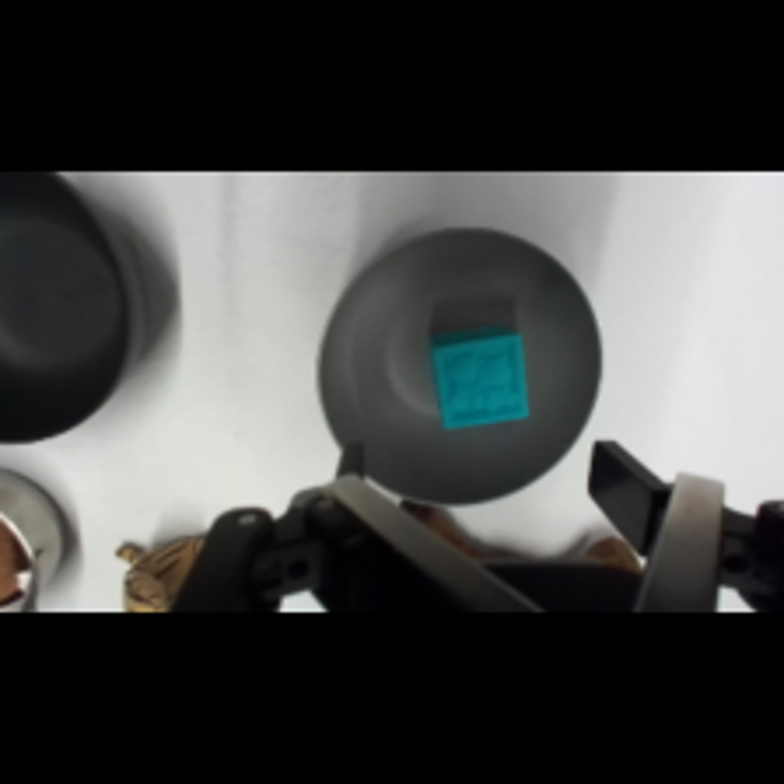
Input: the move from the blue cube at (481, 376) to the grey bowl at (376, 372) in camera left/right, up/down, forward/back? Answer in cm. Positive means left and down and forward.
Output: (+7.1, -0.4, +3.3)
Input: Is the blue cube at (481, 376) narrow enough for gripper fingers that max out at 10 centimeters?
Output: Yes
